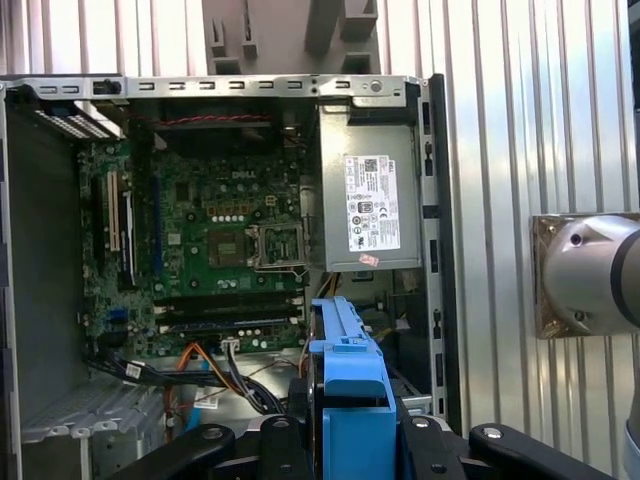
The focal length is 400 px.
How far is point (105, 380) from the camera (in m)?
0.424
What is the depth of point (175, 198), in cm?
44.5
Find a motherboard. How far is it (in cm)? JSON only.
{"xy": [220, 241], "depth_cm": 44.8}
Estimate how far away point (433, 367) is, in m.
0.318
